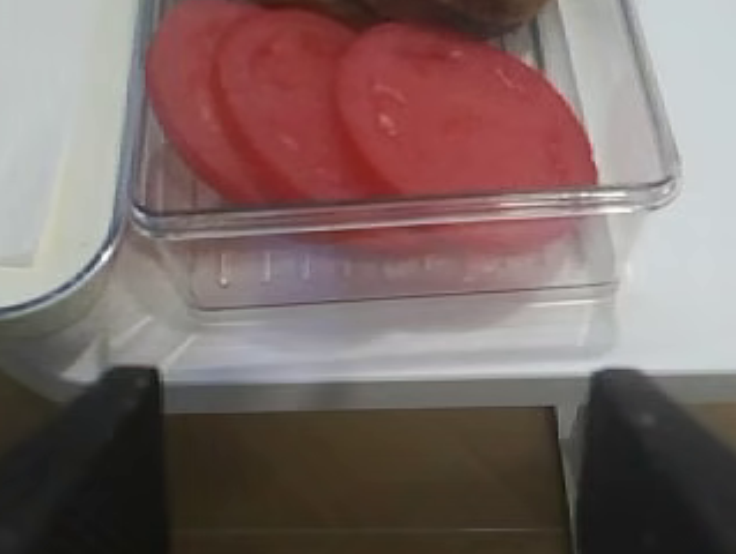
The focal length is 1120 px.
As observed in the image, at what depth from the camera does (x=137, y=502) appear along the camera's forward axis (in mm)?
110

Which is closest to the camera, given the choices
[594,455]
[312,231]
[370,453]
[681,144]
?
[594,455]

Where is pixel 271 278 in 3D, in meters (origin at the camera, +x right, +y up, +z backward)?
(-0.025, 0.000, -0.293)

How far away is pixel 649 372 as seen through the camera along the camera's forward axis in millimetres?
296

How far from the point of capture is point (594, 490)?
0.12 m

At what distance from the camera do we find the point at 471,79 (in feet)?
1.06

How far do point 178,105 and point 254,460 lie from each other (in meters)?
0.89

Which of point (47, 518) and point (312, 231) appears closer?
point (47, 518)

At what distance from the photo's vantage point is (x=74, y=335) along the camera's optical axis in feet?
0.99

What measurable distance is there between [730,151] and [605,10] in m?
0.06

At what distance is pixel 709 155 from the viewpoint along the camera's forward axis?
1.097ft

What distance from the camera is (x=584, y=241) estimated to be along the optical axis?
284mm

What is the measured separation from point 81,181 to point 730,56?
0.20m

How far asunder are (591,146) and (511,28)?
0.146 feet

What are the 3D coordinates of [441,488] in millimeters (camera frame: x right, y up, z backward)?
(72, -205, -1108)

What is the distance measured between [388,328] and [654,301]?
0.07m

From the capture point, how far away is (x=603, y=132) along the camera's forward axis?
33.4 centimetres

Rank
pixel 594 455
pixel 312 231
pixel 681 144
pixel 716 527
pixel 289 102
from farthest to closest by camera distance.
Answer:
pixel 681 144
pixel 289 102
pixel 312 231
pixel 594 455
pixel 716 527

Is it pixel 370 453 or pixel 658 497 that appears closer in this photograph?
pixel 658 497

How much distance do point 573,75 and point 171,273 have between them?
141 mm

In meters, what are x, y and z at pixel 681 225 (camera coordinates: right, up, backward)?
(0.090, 0.015, -0.320)

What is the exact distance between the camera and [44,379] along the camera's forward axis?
0.987 ft
